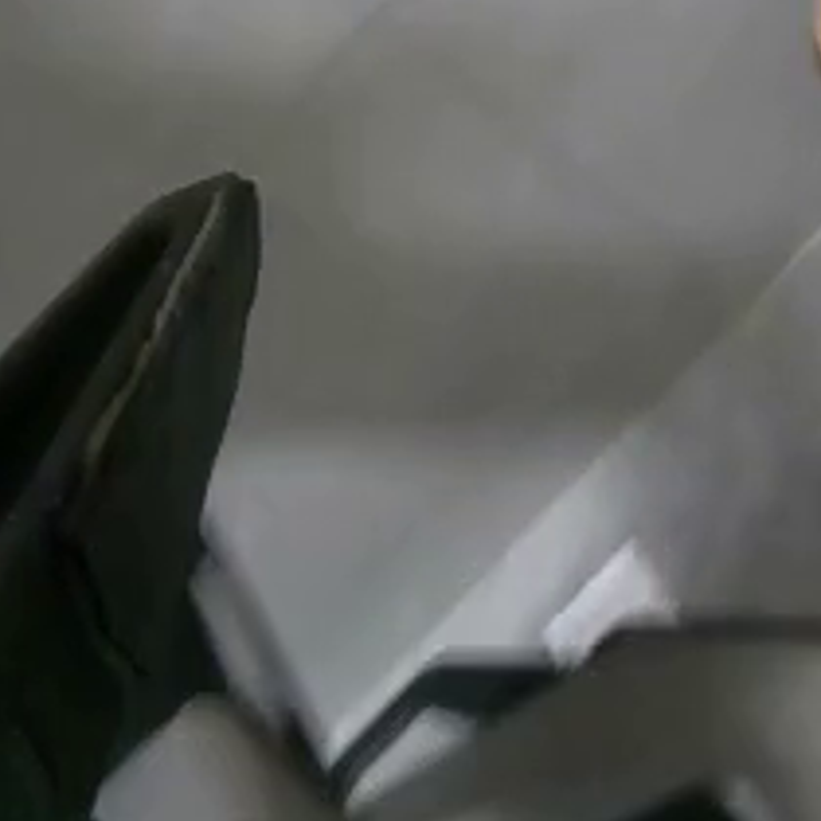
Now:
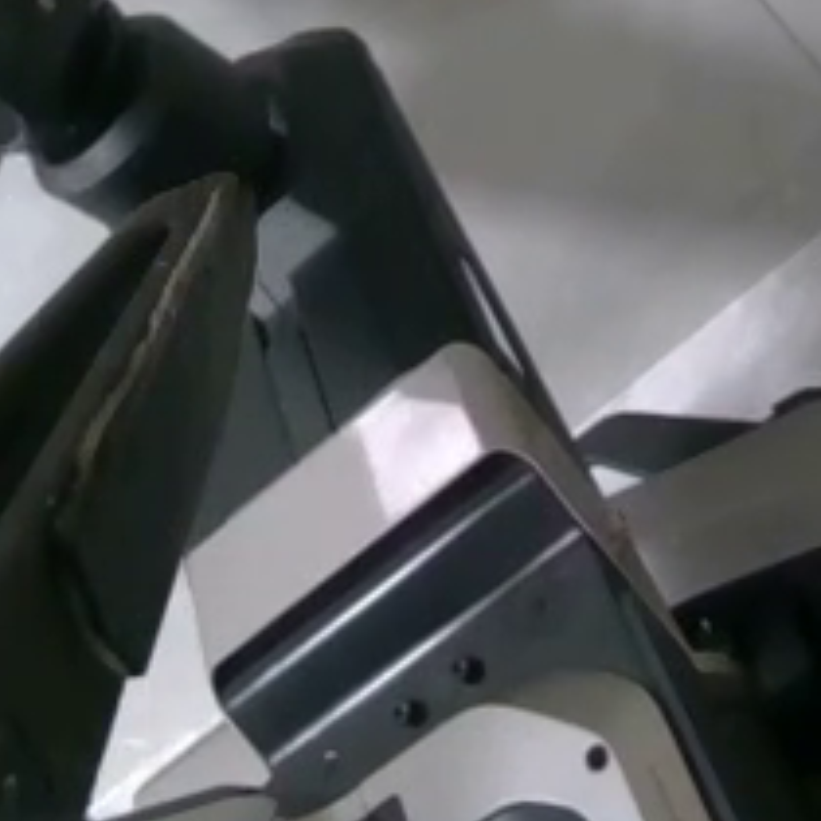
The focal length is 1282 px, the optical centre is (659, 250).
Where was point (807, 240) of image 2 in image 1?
[637, 415]
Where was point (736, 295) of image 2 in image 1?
[556, 494]
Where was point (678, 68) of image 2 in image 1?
[459, 282]
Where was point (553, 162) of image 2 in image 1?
[342, 389]
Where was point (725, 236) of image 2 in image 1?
[535, 433]
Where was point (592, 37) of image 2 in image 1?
[363, 264]
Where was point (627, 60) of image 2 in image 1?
[404, 282]
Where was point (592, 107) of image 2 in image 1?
[374, 331]
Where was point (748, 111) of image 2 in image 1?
[539, 312]
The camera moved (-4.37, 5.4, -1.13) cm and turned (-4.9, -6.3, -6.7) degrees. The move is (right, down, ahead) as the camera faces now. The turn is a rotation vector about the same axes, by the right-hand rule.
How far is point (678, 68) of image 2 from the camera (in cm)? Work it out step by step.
Match in image 1: (459, 282)
Lens distortion: small
Without the rotation = (459, 282) rotated by (4.9, 6.3, 6.7) degrees = (605, 157)
Parallax in y = 157 - 68 = 89 px
Pixels from centre = 157 - 250 = -93 px
Depth = (focal length * move down - pixels from centre * move ahead) / parallax = (1282 * 5.4 - (-93) * (-1.13)) / 89 = (6922.8 - 105.09) / 89 = 6817.71 / 89 = 76.6 cm
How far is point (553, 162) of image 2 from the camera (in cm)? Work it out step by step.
Match in image 1: (342, 389)
Lens distortion: small
Without the rotation = (342, 389) rotated by (4.9, 6.3, 6.7) degrees = (482, 248)
Parallax in y = 248 - 162 = 86 px
Pixels from centre = 248 - 250 = -2 px
Depth = (focal length * move down - pixels from centre * move ahead) / parallax = (1282 * 5.4 - (-2) * (-1.13)) / 86 = (6922.8 - 2.26) / 86 = 6920.54 / 86 = 80.5 cm
